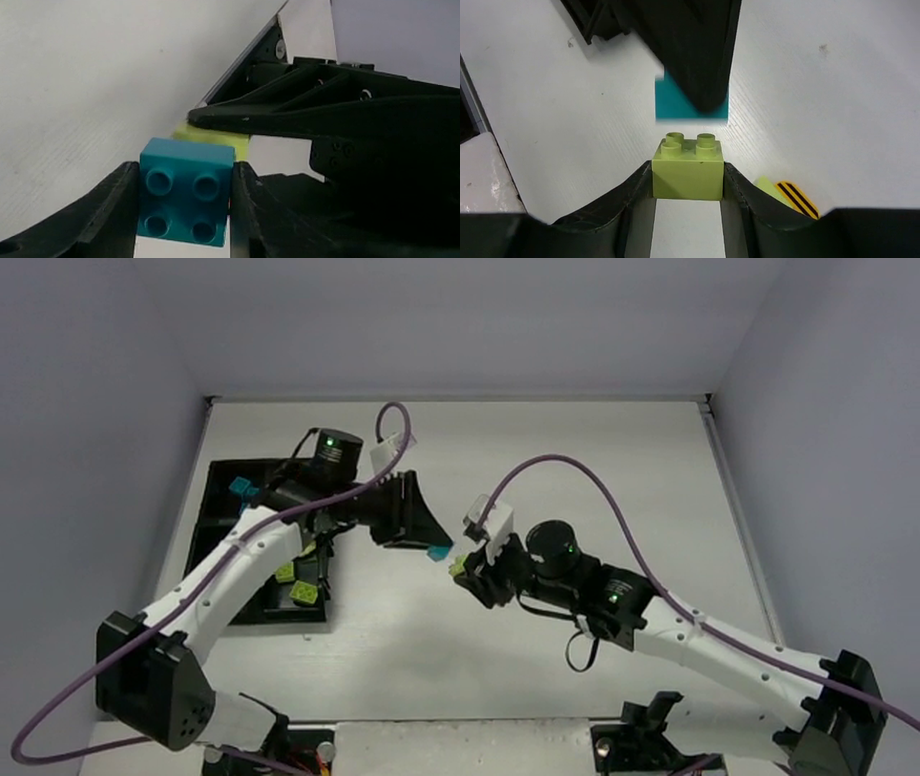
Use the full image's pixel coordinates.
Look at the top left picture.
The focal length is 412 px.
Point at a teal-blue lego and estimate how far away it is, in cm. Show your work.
Location: (186, 191)
Edge pixels: (176, 241), (189, 142)
Span in pixels = √((189 − 176)² + (241 − 142)²) = 100 px
Physical span ≈ 3.4 cm
Distance from the camera = focal length × physical span / span in pixels = 412 × 3.4 / 100 = 14.0 cm
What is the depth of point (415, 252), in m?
0.034
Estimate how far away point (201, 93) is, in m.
0.509
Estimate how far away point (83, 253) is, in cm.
7.7
